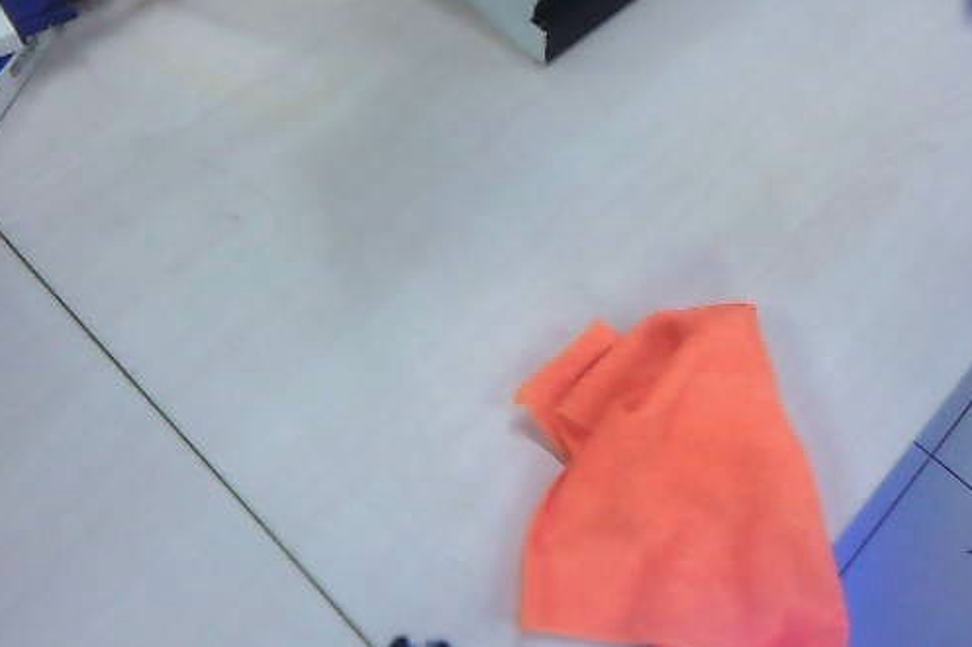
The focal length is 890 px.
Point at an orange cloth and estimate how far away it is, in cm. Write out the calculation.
Position in the image: (679, 540)
Edges: (530, 535), (815, 493)
Apparent span = √((815 - 530)² + (535 - 493)²) = 288 px
Physical span ≈ 14.4 cm
Distance = focal length · physical span / apparent span = 890 · 14.4 / 288 = 44.5 cm
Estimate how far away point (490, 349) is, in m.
0.498
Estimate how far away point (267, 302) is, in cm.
50.2
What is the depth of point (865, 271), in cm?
53.9
